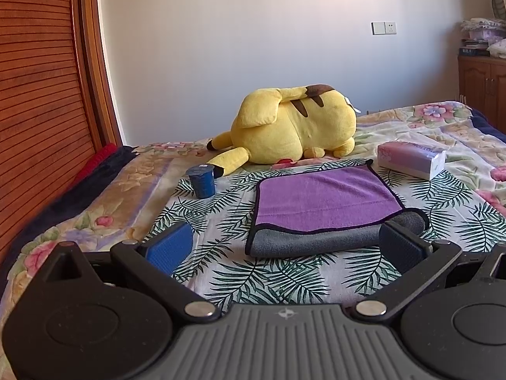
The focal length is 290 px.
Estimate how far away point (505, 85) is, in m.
1.31
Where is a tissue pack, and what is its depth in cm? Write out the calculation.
Position in the image: (411, 158)
Endpoints: (407, 175), (412, 142)
Span in the image = sqrt((412 - 407)**2 + (175 - 142)**2) = 33 px
Physical span ~ 7.8 cm
Distance from the camera = focal length * physical span / span in the image = 290 * 7.8 / 33 = 68.5 cm
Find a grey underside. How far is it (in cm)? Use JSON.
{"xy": [317, 243], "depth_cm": 43.9}
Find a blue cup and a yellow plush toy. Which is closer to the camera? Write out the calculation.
Blue cup: at (202, 182), depth ~ 65.1 cm
Yellow plush toy: at (296, 128), depth ~ 86.6 cm
Depths: 65.1 < 86.6
Closer to the camera: blue cup
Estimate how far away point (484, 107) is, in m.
1.59
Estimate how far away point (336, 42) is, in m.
1.75
